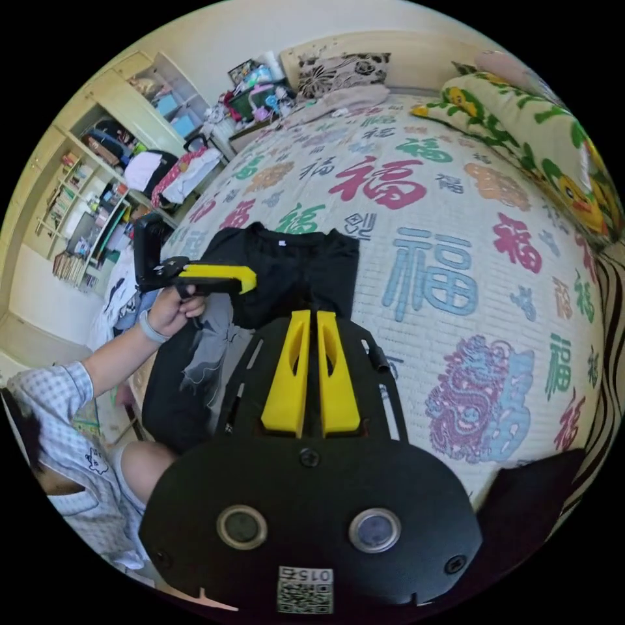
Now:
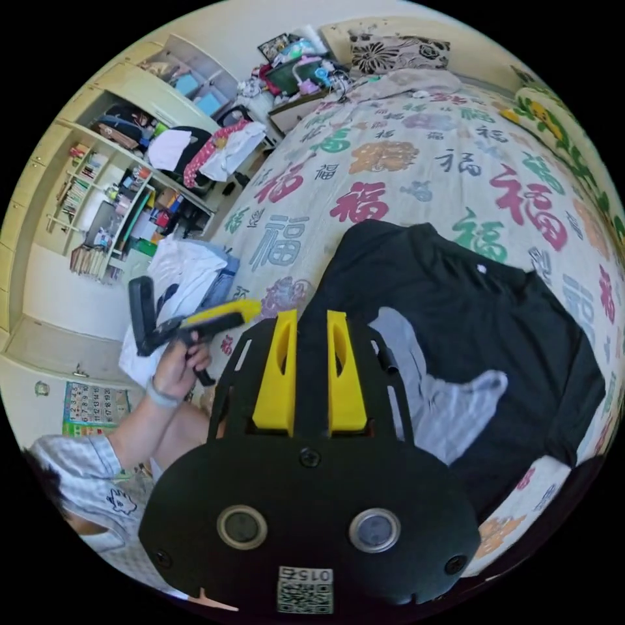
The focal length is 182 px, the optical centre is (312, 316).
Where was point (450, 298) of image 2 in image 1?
[255, 269]
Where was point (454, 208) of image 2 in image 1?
[289, 206]
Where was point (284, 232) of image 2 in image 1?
[194, 243]
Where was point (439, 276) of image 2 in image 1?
[253, 256]
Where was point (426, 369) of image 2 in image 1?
[232, 319]
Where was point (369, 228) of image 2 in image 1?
[224, 234]
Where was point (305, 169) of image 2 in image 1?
[220, 196]
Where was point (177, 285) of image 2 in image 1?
[124, 280]
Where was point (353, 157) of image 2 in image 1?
[250, 183]
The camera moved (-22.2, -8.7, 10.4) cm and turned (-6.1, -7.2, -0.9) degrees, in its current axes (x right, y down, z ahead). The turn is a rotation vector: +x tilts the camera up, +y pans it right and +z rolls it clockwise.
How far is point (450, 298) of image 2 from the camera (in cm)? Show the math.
Same point in image 1: (255, 269)
Lens distortion: too large to triangulate
Depth by eye ≈ 18.2 cm
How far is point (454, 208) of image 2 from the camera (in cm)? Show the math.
Same point in image 1: (289, 206)
Lens distortion: too large to triangulate
Depth by eye ≈ 19.9 cm
